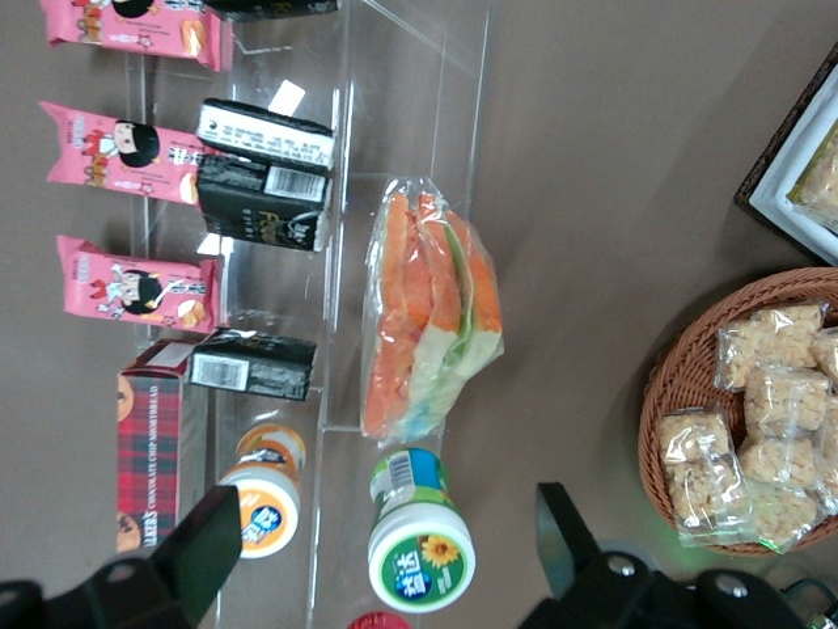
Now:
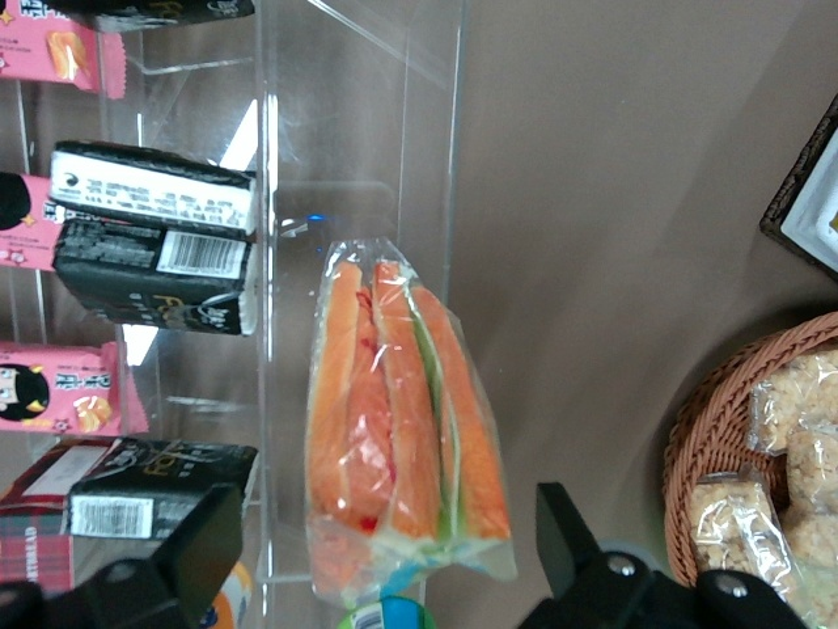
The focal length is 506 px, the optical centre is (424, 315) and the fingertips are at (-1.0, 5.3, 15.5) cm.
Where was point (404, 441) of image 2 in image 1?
[439, 286]
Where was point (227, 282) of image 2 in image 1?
[312, 203]
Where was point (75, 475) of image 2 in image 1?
[178, 357]
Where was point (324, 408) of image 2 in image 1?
[388, 267]
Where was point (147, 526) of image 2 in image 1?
[243, 381]
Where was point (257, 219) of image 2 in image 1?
[335, 160]
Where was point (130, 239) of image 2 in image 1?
[246, 170]
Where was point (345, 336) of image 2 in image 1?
[399, 233]
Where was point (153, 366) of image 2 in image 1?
[234, 284]
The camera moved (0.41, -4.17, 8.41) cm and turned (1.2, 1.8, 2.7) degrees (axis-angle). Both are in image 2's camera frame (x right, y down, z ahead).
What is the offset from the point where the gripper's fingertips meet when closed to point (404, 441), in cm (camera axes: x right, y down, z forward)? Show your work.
In image 1: (439, 286)
Lens distortion: small
With the camera's turn undone = (439, 286) rotated by (-1.2, -1.8, -2.7) degrees = (422, 296)
Shift in y = 296 - 441 = -145 px
Pixels from centre = 296 - 315 = -19 px
Depth = (focal length · move down - pixels from centre · move ahead) / shift = (506 · (-4.17) - (-19) · 8.41) / (-145) = (-2110.02 - (-159.79)) / (-145) = -1950.23 / (-145) = 13.4 cm
Right of the camera = (x - centre x) · depth / focal length = (404 - 424) · 13.4 / 506 = -0.5 cm
Down from the camera = (y - centre y) · depth / focal length = (441 - 315) · 13.4 / 506 = 3.3 cm
From the fingertips = (right, down, depth) - fingertips = (-0.5, 3.3, 13.4) - (-1.0, 5.3, 15.5) = (0.5, -2.0, -2.1) cm
If I closed now, would that point be between the fingertips? no
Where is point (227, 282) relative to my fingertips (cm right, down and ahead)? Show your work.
In image 1: (312, 203)
Lens distortion: small
With the camera's turn undone = (312, 203) rotated by (-1.2, -1.8, -2.7) degrees = (291, 219)
Shift in x = 291 - 227 = 64 px
Pixels from centre = 291 - 424 = -133 px
Depth = (focal length · move right - pixels from centre · move ahead) / shift = (506 · 0.41 - (-133) · 8.41) / 64 = (207.46 - (-1118.53)) / 64 = 1325.99 / 64 = 20.7 cm
Right of the camera = (x - centre x) · depth / focal length = (227 - 424) · 20.7 / 506 = -8.1 cm
Down from the camera = (y - centre y) · depth / focal length = (282 - 315) · 20.7 / 506 = -1.4 cm
From the fingertips = (right, down, depth) - fingertips = (-8.1, -1.4, 20.7) - (-1.0, 5.3, 15.5) = (-7.1, -6.7, 5.2) cm
If I closed now, would that point be between the fingertips? no
